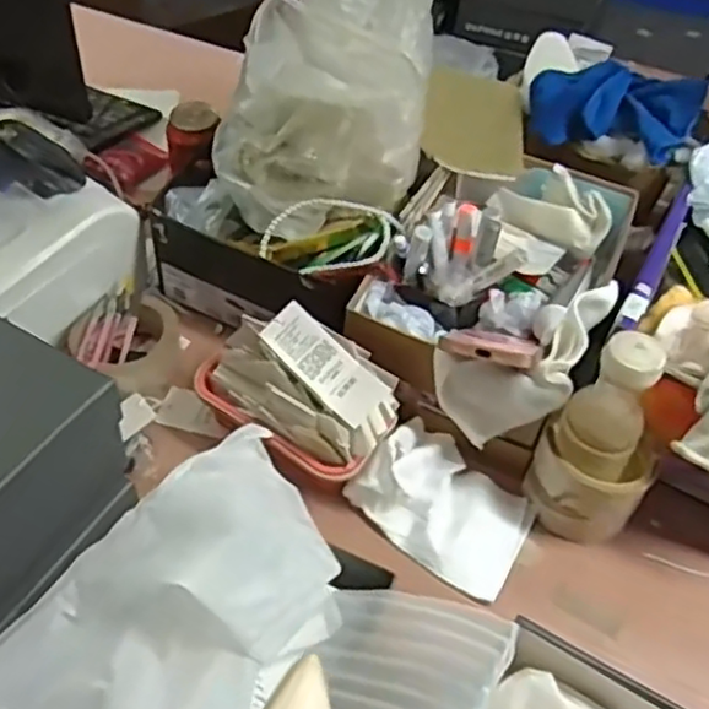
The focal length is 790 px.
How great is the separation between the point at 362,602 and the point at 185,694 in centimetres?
15.1

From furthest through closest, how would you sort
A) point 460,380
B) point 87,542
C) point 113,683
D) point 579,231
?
point 579,231, point 460,380, point 87,542, point 113,683

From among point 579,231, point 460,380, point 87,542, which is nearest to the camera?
point 87,542

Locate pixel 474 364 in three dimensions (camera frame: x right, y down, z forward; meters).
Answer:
(0.092, 0.007, 0.619)

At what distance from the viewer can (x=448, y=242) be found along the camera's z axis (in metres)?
0.711

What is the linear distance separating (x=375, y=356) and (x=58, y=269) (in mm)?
287

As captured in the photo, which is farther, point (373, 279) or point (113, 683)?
point (373, 279)

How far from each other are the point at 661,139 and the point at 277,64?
1.249ft

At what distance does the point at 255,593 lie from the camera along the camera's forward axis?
0.507 m

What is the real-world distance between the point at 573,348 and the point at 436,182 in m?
0.250

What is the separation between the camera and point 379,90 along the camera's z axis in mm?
655

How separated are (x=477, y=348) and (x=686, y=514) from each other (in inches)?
9.23

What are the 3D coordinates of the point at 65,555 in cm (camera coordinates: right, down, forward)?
(-19.2, 13.3, 52.5)

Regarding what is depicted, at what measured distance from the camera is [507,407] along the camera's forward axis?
0.627 meters

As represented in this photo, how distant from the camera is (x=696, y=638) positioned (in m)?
0.626

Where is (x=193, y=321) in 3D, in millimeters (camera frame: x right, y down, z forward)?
(-163, -33, 789)

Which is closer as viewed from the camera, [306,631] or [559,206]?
[306,631]

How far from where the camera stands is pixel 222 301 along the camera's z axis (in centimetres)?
76.9

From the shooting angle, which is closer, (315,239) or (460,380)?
(460,380)

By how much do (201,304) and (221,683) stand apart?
385 millimetres

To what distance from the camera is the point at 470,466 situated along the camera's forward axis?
0.679 m

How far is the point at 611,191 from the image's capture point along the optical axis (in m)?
0.786

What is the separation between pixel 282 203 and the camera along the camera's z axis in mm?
728
